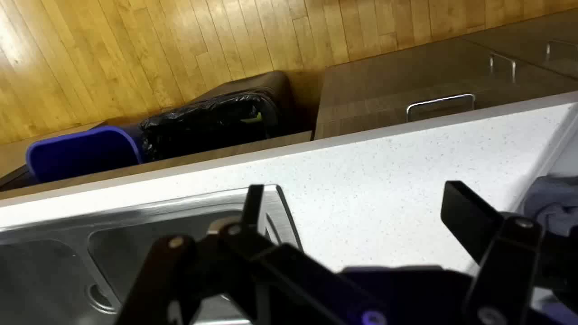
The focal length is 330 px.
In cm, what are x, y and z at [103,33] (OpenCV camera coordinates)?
(-75.7, -50.4, 132.2)

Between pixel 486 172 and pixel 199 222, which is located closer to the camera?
pixel 486 172

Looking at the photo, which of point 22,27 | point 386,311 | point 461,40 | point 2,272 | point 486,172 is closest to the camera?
point 386,311

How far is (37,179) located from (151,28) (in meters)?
0.678

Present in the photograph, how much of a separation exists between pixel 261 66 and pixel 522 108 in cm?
101.3

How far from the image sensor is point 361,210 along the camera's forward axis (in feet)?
1.639

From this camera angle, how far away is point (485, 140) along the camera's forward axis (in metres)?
0.428

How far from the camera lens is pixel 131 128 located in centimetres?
94.2

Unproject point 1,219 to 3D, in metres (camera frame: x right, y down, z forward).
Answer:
(-0.542, 0.113, 0.614)

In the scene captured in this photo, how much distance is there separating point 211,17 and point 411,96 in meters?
0.892

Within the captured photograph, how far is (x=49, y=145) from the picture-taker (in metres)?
1.012

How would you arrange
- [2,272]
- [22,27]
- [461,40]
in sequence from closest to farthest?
[2,272]
[461,40]
[22,27]

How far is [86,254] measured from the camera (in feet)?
2.071

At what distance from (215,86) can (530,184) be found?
3.820 ft

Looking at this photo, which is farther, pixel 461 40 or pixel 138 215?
pixel 461 40

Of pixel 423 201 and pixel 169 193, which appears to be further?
pixel 169 193

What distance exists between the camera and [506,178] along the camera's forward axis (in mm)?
448

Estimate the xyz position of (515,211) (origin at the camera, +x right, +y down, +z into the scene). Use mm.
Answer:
(310, 73, 458)

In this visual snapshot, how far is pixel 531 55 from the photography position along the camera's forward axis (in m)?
0.709

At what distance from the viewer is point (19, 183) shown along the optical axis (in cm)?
101.6

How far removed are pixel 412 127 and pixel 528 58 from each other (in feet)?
1.469

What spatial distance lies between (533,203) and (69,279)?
2.741ft

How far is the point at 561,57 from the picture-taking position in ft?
2.119
